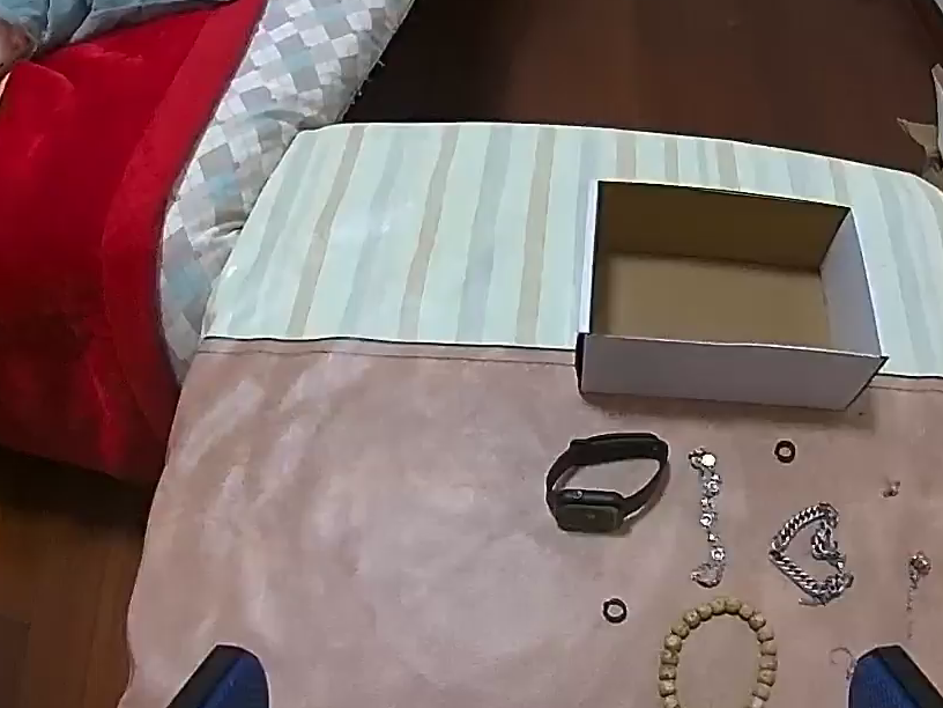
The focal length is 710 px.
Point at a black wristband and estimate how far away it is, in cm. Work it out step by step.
Location: (591, 513)
Opposite edges: (607, 434), (607, 532)
Size in the image = 532 − 434 = 98 px
Real size ≈ 5.9 cm
Depth = focal length × real size / size in the image = 710 × 5.9 / 98 = 42.7 cm
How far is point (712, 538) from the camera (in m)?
0.409
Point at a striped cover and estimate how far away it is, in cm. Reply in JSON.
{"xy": [378, 230], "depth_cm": 50.3}
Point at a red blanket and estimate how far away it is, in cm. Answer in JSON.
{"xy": [0, 314], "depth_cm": 48.2}
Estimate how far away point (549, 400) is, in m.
0.447
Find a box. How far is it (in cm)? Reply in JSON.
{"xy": [712, 293], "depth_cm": 47.8}
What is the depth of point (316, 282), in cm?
48.5
